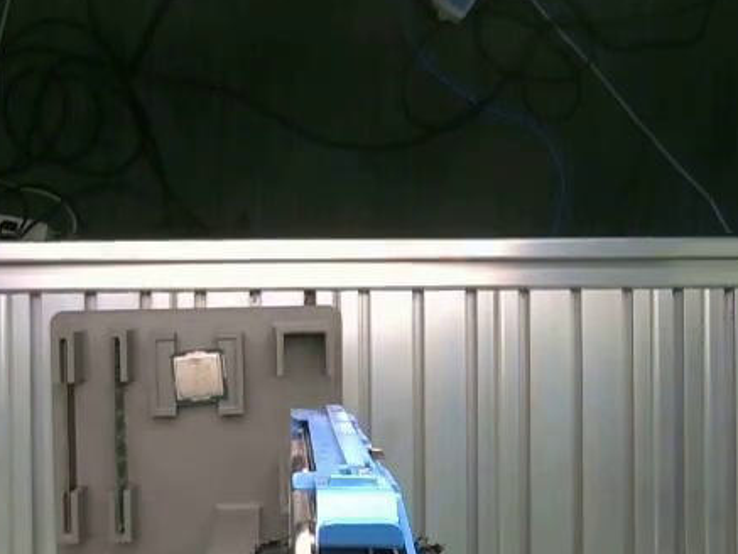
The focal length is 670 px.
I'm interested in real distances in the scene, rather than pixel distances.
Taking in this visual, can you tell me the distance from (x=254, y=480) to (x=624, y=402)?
0.282 metres

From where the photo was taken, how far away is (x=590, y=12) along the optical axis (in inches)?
56.27

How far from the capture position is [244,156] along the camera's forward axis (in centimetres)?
130.7

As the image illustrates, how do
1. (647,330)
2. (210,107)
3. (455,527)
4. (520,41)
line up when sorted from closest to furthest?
(455,527)
(647,330)
(210,107)
(520,41)

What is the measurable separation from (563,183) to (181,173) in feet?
2.499

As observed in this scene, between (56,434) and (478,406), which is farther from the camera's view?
(478,406)

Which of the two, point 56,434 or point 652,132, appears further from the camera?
point 652,132

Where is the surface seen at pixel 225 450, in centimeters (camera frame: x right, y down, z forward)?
(-10.2, 12.4, 46.3)

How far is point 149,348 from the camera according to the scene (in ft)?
1.487

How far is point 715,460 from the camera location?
523 mm

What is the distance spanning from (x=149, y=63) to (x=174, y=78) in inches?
2.27

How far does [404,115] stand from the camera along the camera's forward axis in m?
1.359

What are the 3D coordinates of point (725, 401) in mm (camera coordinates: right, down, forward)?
(270, 95, 527)

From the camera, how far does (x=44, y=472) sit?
451 millimetres

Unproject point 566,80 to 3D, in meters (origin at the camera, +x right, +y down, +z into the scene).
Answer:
(0.394, -0.393, 1.414)

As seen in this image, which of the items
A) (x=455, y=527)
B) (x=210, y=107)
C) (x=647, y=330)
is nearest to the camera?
(x=455, y=527)

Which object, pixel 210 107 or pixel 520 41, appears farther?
pixel 520 41

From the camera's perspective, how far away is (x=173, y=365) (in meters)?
0.452

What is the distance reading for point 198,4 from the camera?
4.295 feet

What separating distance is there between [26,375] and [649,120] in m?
1.330

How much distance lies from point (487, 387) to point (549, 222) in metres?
0.953

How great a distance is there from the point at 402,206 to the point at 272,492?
93.8 cm

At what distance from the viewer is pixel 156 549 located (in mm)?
453
